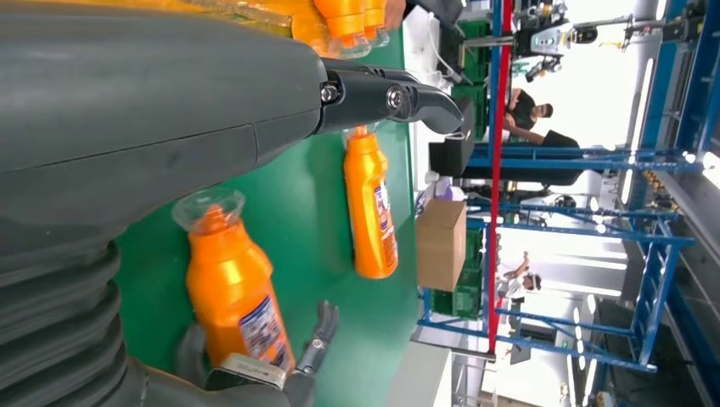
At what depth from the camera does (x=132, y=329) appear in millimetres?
310
